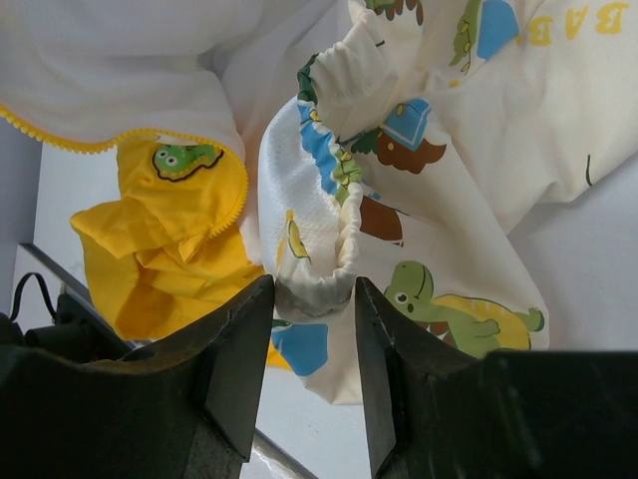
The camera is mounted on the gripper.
Q: What depth would a depth sensor at the camera report for the spot at (310,174) (cm)?
A: 14.9 centimetres
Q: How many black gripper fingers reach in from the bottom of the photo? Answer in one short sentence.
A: There are two black gripper fingers.
Q: I'd like to know which is nearer the camera: the spot at (36,26) or the gathered elastic cuff at pixel (329,261).
A: The gathered elastic cuff at pixel (329,261)
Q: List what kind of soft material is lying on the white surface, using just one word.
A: Fabric
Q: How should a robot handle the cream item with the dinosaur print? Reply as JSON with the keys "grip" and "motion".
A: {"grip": "pinch the gathered edge gently but firmly", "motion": "lift slowly so it does not snag or drag the other items"}
Q: Say the depth of the spot at (276,144). Measure in cm.
A: 15.6 centimetres
